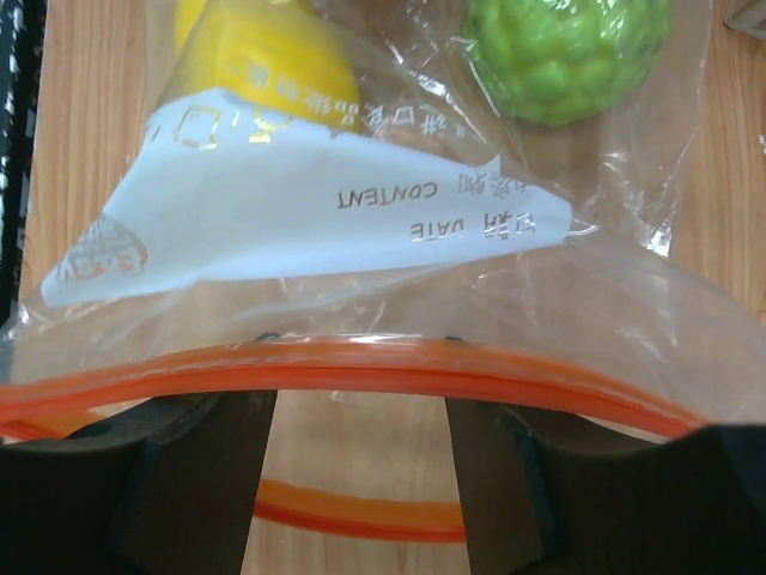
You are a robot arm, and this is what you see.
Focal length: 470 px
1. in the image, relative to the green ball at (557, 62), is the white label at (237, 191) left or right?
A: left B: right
A
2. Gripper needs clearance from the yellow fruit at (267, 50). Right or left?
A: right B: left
A
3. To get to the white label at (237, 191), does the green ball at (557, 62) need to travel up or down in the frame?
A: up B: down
B
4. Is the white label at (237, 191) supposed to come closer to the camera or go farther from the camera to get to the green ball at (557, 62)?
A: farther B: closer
A
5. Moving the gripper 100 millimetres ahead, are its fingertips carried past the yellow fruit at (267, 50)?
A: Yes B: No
A
